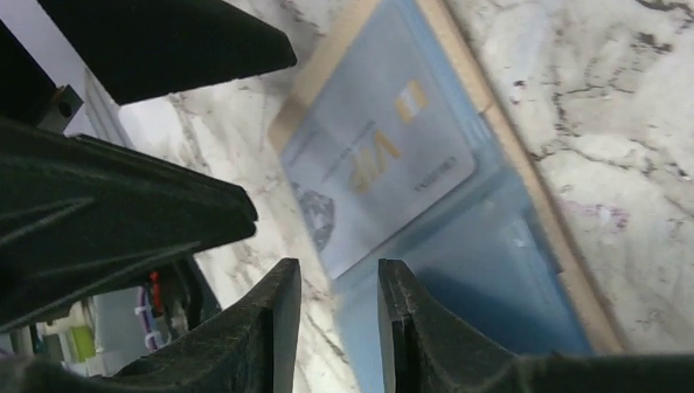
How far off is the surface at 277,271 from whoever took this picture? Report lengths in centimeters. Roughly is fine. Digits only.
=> 13
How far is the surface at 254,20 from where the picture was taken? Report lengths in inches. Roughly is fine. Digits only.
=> 7
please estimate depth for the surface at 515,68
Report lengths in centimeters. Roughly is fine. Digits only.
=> 12
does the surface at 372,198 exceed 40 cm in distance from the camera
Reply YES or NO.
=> NO
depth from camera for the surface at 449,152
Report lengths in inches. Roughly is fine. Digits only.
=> 5
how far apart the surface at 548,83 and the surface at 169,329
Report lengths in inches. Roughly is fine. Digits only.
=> 15
